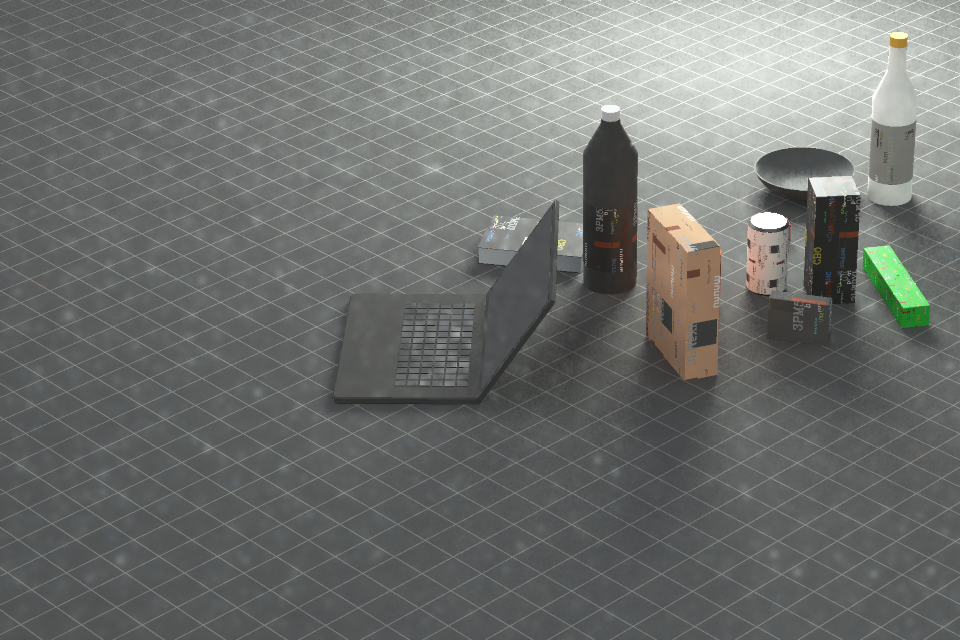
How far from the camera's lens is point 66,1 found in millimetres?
5557

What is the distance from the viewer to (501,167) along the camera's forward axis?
15.856ft

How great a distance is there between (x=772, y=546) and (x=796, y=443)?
27.7 centimetres

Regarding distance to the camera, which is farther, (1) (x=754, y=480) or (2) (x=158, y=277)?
(2) (x=158, y=277)

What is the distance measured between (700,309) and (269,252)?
0.831m

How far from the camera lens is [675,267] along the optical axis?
410.9 centimetres

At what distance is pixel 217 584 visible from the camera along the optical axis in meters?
3.704

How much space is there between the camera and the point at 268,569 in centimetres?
373.3

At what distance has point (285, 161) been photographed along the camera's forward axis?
4872 millimetres

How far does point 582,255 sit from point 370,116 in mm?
721

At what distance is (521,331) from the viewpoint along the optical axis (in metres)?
4.073

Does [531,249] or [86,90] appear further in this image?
[86,90]

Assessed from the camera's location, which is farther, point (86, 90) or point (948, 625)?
point (86, 90)

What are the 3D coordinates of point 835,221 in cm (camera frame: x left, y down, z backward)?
(-56.3, -15.6, -429.3)

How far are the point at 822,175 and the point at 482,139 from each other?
2.057 ft

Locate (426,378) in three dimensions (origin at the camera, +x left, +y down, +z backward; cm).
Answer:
(8.2, 9.0, -415.7)

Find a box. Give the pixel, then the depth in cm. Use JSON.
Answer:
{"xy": [832, 238], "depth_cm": 430.7}

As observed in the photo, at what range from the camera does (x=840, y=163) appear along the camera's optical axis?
475.2 centimetres
